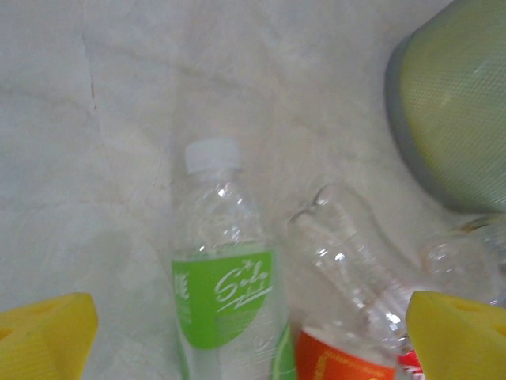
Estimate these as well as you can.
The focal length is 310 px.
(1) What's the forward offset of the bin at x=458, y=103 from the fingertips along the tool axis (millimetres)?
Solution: To be level with the bin at x=458, y=103, the gripper must still advance 157 millimetres.
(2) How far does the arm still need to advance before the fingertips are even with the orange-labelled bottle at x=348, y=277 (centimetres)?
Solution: Measured along the approach axis, the fingertips are short of the orange-labelled bottle at x=348, y=277 by 12.4 centimetres.
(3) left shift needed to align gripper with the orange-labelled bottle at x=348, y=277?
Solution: No
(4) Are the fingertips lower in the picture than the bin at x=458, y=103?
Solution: Yes.
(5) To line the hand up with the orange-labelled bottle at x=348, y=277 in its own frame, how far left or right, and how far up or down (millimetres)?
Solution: To line the gripper up with the orange-labelled bottle at x=348, y=277 in its own frame, it should move 79 millimetres to the right and 98 millimetres down.
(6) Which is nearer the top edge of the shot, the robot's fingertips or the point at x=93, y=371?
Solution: The robot's fingertips are closer to the top edge than the point at x=93, y=371.
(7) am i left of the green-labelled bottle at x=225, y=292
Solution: No
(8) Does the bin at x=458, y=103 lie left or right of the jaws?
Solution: To center on the bin at x=458, y=103, the arm must translate right.
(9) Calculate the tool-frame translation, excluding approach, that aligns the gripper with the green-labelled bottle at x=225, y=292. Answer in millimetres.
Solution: In the gripper's own frame, pointing the fingers straight at the green-labelled bottle at x=225, y=292 calls for a shift of 11 millimetres to the left and 34 millimetres down.
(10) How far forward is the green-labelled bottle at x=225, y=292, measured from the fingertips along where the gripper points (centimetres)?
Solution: In the pointing direction, the distance still to close between the jaws and the green-labelled bottle at x=225, y=292 is 4.2 centimetres.
